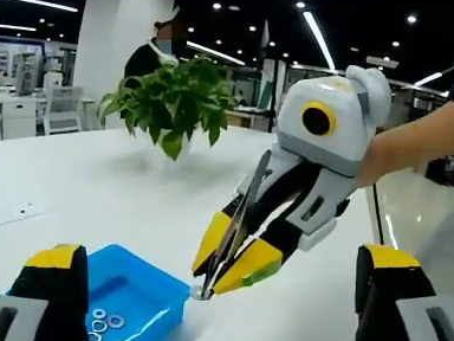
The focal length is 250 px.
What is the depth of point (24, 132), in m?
1.96
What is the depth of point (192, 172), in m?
0.76
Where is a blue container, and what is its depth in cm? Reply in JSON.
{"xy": [129, 289], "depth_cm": 25.8}
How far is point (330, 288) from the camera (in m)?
0.29
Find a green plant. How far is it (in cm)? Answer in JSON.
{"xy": [185, 97], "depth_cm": 63.0}
